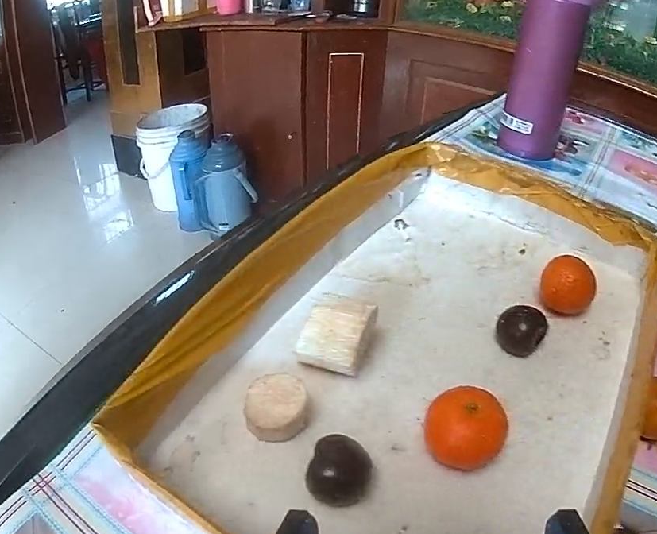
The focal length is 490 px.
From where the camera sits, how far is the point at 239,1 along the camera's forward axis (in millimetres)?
1554

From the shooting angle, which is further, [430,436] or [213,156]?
[213,156]

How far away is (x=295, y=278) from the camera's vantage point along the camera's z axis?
270 mm

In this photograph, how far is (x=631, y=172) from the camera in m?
0.460

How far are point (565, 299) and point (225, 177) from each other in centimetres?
144.0

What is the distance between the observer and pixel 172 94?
1.966 meters

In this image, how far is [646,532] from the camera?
15.4 centimetres

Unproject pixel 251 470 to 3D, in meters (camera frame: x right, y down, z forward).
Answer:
(-0.035, 0.084, 0.193)

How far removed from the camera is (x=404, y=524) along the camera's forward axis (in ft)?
0.555

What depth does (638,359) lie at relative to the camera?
0.675ft

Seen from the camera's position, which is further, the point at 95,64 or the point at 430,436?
the point at 95,64

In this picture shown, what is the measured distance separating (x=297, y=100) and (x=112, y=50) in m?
1.154

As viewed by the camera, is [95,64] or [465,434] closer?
[465,434]

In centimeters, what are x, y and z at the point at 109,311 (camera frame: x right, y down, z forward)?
(-72.0, 10.5, 148.6)

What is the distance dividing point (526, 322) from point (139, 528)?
208mm

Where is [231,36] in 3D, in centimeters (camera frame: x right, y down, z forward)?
(-34.5, -77.3, 147.3)

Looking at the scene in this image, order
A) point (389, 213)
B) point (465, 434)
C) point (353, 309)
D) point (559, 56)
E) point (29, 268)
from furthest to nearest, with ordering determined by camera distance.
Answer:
1. point (29, 268)
2. point (559, 56)
3. point (389, 213)
4. point (353, 309)
5. point (465, 434)

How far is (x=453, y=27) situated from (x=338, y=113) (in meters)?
0.441

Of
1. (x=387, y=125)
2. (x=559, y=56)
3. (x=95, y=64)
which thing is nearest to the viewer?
(x=559, y=56)

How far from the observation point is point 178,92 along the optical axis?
1979 mm

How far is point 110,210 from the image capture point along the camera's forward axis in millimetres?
2050

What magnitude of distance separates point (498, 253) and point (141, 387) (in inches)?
9.24

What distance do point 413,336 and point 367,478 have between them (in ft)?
0.312
